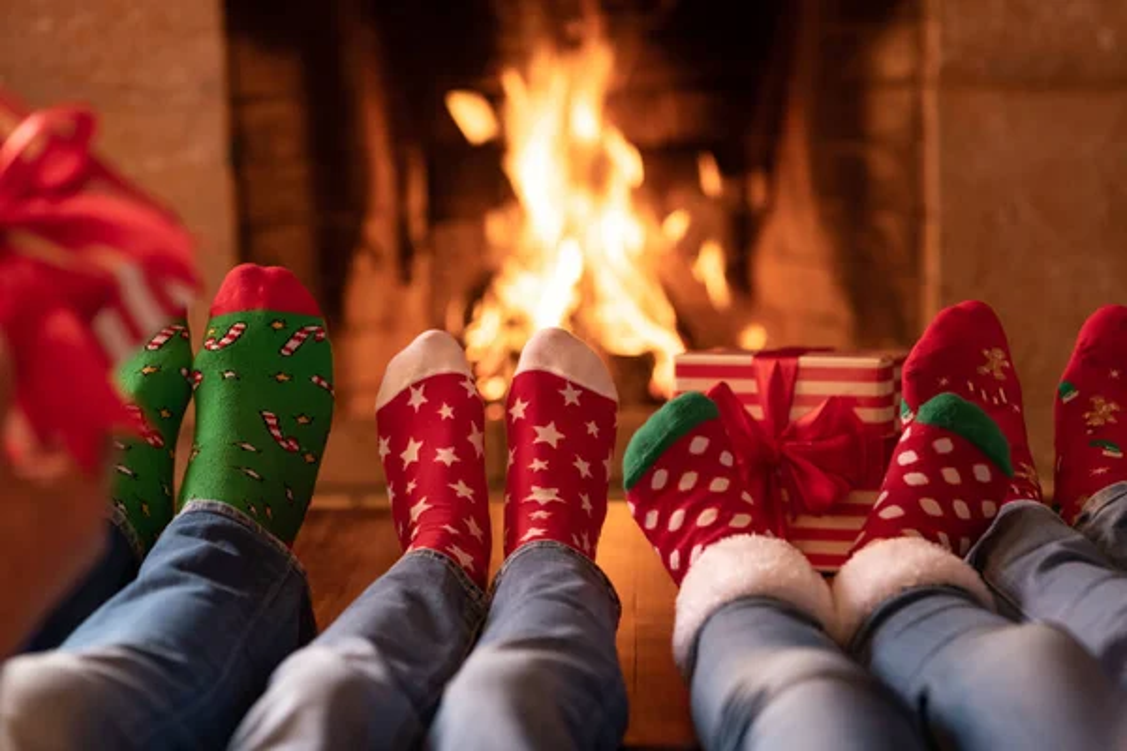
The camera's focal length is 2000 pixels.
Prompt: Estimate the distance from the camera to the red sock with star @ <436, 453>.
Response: 1.66 metres

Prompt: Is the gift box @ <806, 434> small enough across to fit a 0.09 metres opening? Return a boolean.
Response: false

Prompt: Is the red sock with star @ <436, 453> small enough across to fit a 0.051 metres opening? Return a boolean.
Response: false

